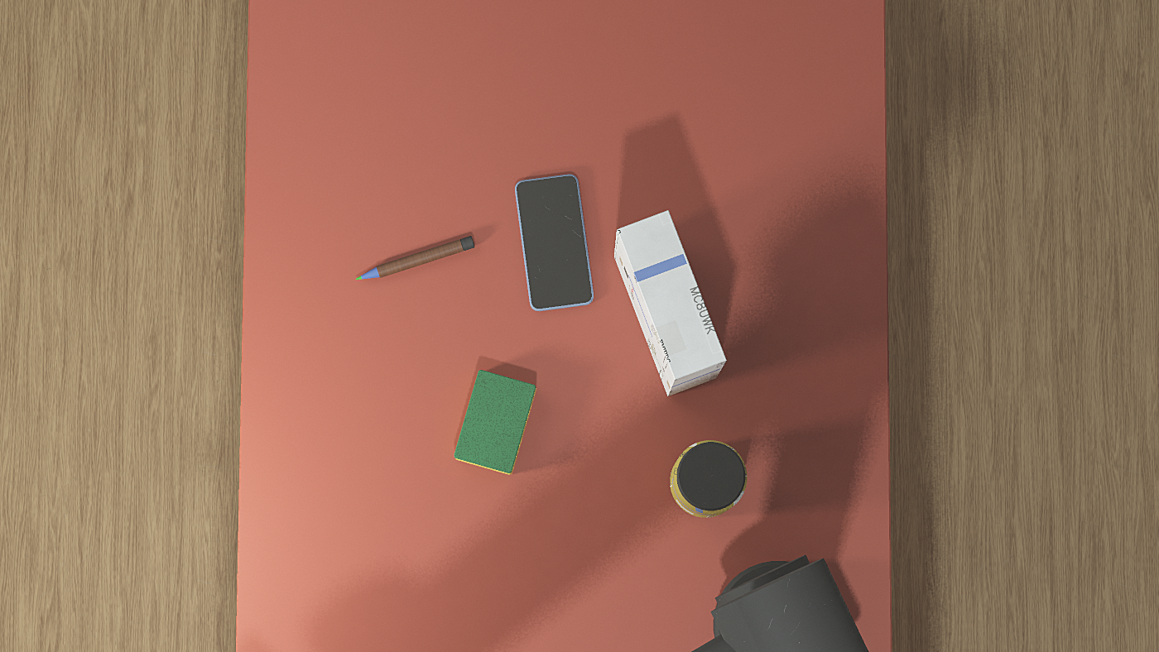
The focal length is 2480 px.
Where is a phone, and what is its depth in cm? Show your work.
Location: (554, 242)
Edge pixels: (545, 177), (562, 308)
Size in the image = sqrt((562 - 545)**2 + (308 - 177)**2) = 132 px
Real size ~ 14.7 cm
Distance = focal length * real size / size in the image = 2480 * 14.7 / 132 = 276.2 cm
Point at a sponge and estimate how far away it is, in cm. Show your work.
Location: (495, 422)
Edge pixels: (482, 467), (508, 377)
Size in the image = sqrt((508 - 482)**2 + (467 - 377)**2) = 94 px
Real size ~ 10.1 cm
Distance = focal length * real size / size in the image = 2480 * 10.1 / 94 = 266.5 cm
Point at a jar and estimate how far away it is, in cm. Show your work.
Location: (708, 478)
Edge pixels: (675, 500), (740, 456)
Size in the image = sqrt((740 - 675)**2 + (500 - 456)**2) = 78 px
Real size ~ 8.3 cm
Distance = focal length * real size / size in the image = 2480 * 8.3 / 78 = 263.9 cm
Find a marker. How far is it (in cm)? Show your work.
Location: (420, 258)
Edge pixels: (356, 279), (472, 241)
Size in the image = sqrt((472 - 356)**2 + (279 - 241)**2) = 122 px
Real size ~ 13.4 cm
Distance = focal length * real size / size in the image = 2480 * 13.4 / 122 = 272.4 cm
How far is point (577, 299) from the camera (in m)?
2.72
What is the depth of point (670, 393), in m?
2.69
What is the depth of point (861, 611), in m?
2.69
